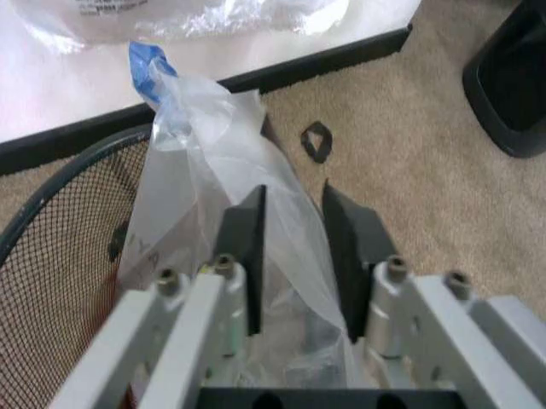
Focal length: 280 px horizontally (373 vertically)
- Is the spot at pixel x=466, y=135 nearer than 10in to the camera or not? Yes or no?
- No
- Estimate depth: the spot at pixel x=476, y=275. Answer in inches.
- 20.1in
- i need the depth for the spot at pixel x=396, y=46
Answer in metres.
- 0.644m
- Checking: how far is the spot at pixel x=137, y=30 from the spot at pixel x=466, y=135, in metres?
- 0.671m
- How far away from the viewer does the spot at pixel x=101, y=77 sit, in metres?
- 0.373m
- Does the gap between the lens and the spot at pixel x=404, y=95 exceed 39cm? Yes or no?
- Yes
